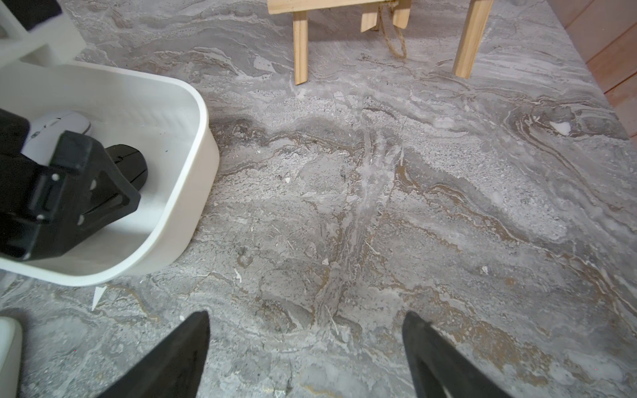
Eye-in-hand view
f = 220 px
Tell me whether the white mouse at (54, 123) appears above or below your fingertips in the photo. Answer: Above.
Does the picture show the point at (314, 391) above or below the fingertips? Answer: Below.
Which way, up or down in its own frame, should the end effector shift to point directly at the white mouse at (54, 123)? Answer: Up.
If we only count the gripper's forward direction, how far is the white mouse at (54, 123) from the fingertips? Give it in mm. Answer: 178 millimeters forward.
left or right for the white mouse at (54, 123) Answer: Left!
